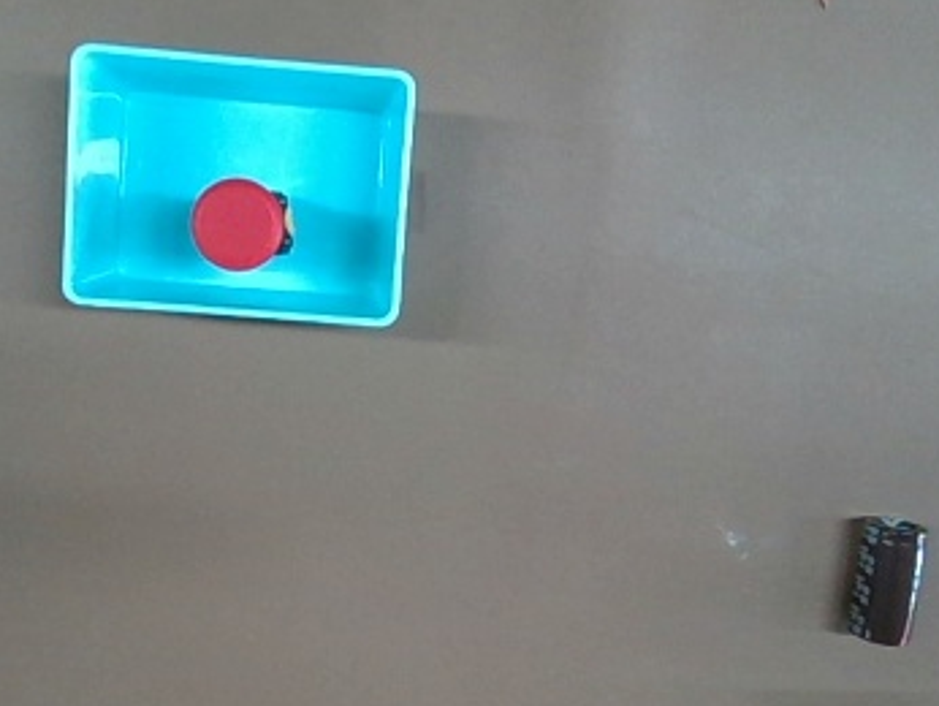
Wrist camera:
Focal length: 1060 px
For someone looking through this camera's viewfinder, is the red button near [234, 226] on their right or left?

left

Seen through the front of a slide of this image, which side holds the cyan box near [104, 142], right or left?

left

